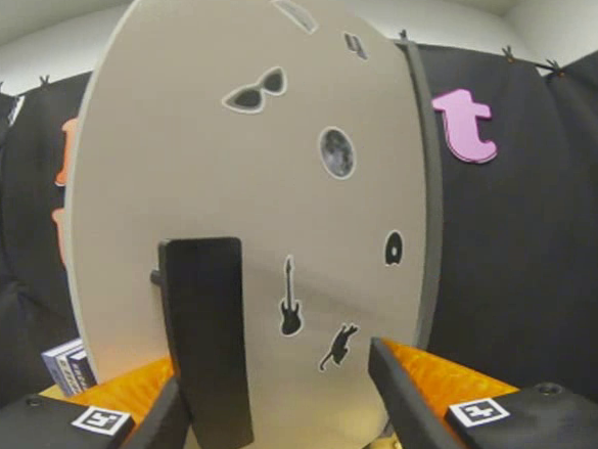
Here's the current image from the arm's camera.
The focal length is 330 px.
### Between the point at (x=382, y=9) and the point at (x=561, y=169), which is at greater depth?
the point at (x=382, y=9)

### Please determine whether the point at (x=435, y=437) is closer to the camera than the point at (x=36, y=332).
yes

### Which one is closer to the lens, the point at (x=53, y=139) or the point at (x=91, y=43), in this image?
the point at (x=53, y=139)

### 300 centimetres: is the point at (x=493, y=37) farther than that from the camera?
no

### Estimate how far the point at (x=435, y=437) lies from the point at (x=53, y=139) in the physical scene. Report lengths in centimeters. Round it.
about 124 centimetres

